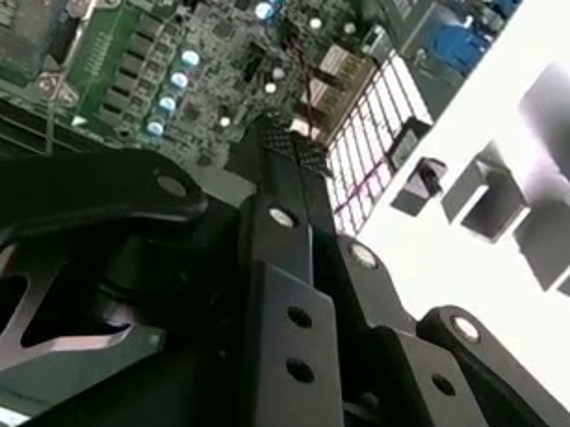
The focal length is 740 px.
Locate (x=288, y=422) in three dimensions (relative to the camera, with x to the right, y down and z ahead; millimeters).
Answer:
(0, 21, 74)

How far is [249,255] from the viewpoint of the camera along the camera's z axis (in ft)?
0.340

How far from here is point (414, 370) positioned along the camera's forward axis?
9.5 cm

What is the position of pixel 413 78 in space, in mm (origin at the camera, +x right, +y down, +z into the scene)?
(47, -49, 276)

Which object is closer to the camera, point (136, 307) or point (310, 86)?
point (136, 307)

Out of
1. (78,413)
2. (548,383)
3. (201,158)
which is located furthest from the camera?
(548,383)

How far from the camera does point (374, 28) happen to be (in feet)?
1.063

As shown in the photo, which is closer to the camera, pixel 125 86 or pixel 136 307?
pixel 136 307

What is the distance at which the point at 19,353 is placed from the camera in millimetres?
96

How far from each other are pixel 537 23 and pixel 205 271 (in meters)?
0.128

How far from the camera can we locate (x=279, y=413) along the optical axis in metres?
0.075

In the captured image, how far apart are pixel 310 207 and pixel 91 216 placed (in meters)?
0.051

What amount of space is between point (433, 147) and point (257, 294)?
0.435 ft

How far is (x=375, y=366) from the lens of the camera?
0.101 m

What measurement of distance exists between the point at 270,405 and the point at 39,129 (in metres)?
0.322

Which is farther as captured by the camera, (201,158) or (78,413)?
(201,158)

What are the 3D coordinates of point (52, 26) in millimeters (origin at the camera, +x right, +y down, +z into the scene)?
(-109, -88, 337)

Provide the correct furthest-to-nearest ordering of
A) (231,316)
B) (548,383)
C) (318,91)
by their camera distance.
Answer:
1. (548,383)
2. (318,91)
3. (231,316)

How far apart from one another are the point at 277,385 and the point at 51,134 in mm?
317

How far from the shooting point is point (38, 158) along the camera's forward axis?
0.329 feet

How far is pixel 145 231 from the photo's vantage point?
10.5 centimetres

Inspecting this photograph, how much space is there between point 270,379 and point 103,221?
34 millimetres

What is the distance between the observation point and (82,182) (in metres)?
0.101
